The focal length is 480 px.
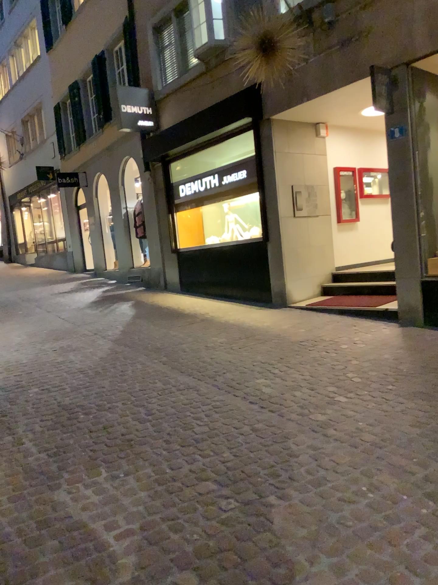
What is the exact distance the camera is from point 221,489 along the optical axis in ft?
8.46

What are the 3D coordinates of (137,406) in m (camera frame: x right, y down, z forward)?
(-0.64, 0.96, 3.83)

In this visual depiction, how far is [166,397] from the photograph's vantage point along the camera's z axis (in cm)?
401

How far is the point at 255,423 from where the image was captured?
3438 millimetres

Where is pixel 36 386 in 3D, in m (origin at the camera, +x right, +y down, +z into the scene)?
(-1.66, 0.91, 4.40)

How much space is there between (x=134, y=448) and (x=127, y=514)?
0.73 metres

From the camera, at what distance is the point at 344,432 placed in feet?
10.5

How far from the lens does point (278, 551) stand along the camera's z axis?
209cm

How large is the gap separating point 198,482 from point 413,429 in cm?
149

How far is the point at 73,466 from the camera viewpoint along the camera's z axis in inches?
115

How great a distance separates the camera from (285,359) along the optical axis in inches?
192

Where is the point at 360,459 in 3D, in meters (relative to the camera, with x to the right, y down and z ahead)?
(0.84, 1.02, 2.85)

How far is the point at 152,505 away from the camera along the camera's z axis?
246 cm

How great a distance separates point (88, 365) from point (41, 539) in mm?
2813

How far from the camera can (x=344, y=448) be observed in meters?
3.00

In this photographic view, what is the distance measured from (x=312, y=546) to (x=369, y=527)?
31cm
